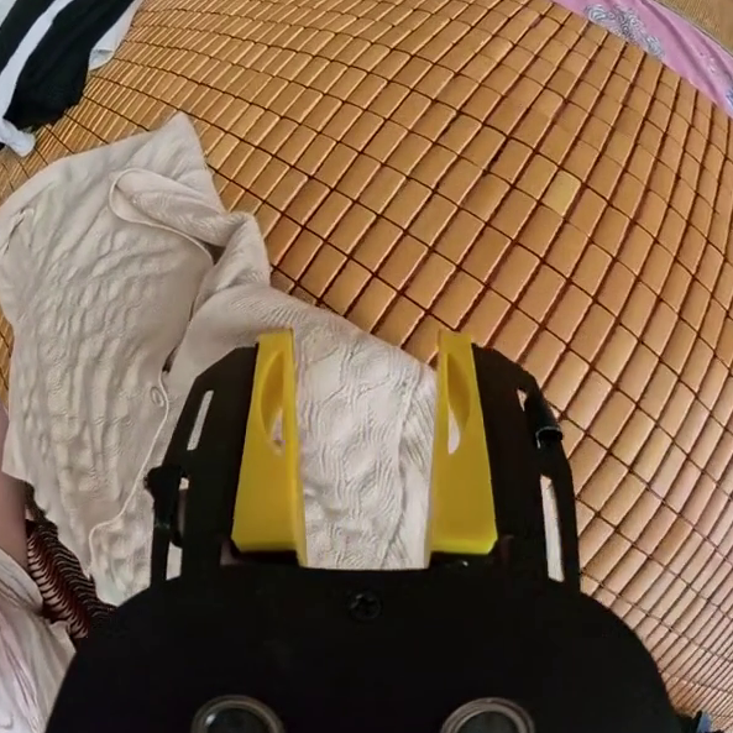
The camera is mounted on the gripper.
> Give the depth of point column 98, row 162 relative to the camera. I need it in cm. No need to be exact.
Approx. 30 centimetres
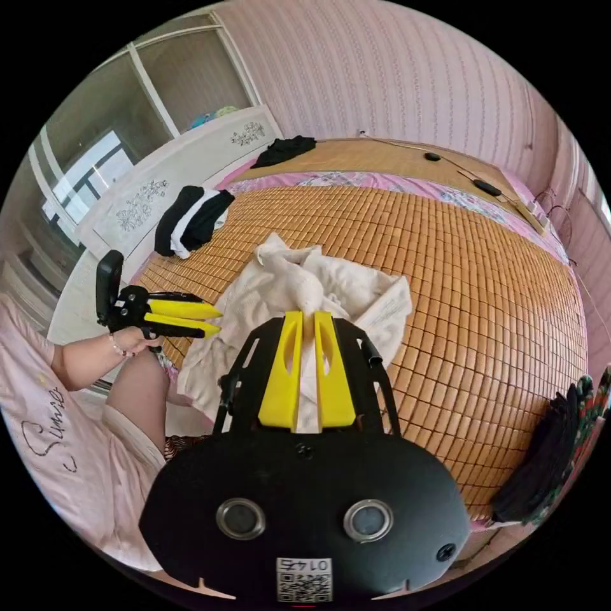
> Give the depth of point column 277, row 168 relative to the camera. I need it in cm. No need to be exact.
Approx. 96 centimetres
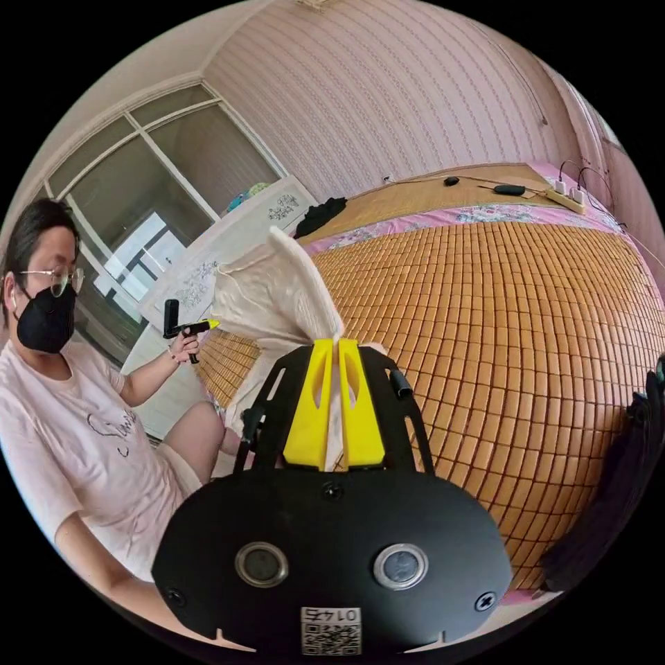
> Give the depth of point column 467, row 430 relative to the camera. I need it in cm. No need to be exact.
Approx. 23 centimetres
